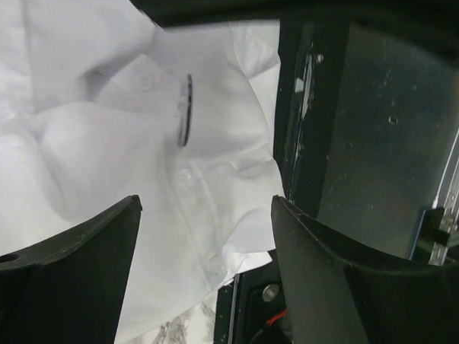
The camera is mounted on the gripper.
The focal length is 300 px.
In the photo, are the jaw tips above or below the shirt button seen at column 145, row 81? Below
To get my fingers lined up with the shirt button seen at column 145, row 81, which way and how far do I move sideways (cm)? Left 4.8 centimeters
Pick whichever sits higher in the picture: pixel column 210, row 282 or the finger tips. The finger tips
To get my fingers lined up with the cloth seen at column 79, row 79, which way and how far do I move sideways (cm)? Left 9.6 centimeters
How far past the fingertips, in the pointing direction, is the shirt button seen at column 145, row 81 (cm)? About 11.2 centimeters
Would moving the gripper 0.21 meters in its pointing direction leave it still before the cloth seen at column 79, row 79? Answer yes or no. No
